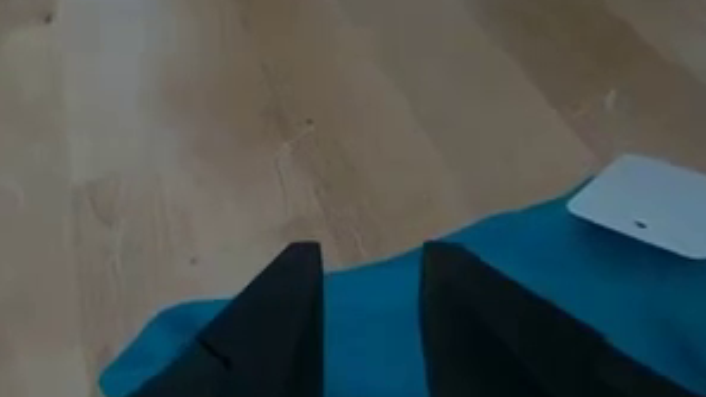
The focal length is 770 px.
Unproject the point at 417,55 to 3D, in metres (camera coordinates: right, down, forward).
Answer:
(0.025, -0.058, 0.309)

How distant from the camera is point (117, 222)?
0.28 m

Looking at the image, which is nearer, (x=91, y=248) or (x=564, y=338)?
(x=564, y=338)

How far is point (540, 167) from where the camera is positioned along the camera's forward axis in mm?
260

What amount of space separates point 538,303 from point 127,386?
0.16 metres

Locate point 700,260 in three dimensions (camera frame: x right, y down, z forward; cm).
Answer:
(8.8, 1.5, 20.3)

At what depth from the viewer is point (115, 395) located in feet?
0.70

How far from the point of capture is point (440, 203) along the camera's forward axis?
258 millimetres

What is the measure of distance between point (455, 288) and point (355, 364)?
0.420 ft

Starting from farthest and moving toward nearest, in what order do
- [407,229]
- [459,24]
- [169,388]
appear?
[459,24], [407,229], [169,388]

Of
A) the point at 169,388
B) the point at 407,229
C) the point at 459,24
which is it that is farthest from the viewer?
the point at 459,24

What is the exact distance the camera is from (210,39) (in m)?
0.35

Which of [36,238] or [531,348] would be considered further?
[36,238]

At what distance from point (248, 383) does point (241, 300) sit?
0.02 m

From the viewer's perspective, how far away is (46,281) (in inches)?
10.57

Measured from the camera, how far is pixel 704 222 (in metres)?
0.21

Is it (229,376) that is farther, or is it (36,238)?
(36,238)

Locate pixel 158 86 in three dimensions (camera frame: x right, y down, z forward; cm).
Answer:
(-8.6, -4.9, 33.0)

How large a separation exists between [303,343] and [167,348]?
0.16 meters

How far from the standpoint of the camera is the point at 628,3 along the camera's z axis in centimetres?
30.4

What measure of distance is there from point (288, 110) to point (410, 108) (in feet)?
0.16

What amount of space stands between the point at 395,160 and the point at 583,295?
0.09 m

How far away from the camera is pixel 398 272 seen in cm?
23.4
